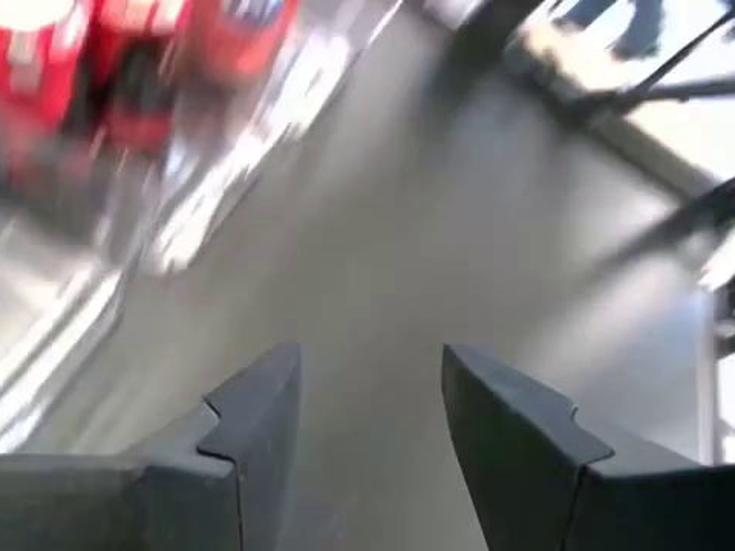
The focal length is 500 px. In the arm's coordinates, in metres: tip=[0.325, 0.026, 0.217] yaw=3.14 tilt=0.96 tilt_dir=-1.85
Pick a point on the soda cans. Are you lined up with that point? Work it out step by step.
Soda cans: at (62, 61)
Going straight down, the gripper lands at: (210, 501)
Error right in the picture ~ -0.124 m
Error up in the picture ~ 0.209 m
Picture right, in the arm's axes = (cos(yaw), sin(yaw)) = (cos(3.14), sin(3.14)) = (-1.000, 0.002)
Picture up, in the arm's axes = (-sin(yaw), cos(yaw)) = (-0.002, -1.000)
Move = error right * picture right + error up * picture up = -0.124 * (-1.000, 0.002) + 0.209 * (-0.002, -1.000) = (0.124, -0.209) m
Goal = tip + move = (0.325, 0.026) + (0.124, -0.209) = (0.449, -0.183) m
Distance to move = sqrt(0.124**2 + (-0.209)**2) = 0.243 m
Lined up (within 0.02 m)? 0.243 >= 0.02, so no
